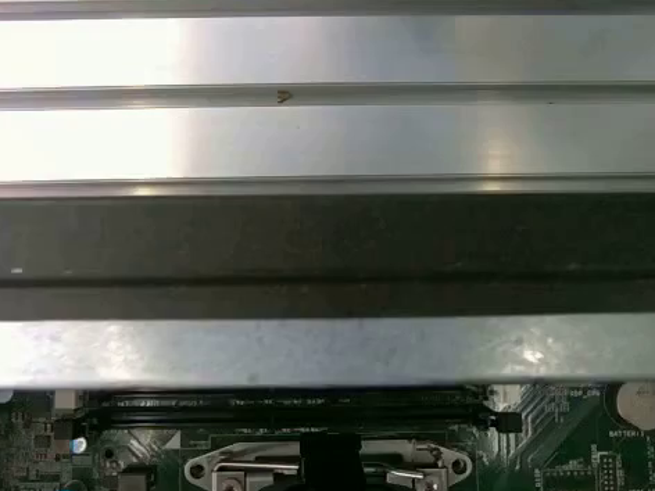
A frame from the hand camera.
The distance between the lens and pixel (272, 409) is 0.19 meters.
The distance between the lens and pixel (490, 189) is 0.24 meters.
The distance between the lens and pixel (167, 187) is 0.23 meters.
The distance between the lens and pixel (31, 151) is 0.23 meters.
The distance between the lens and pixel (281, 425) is 0.20 meters.
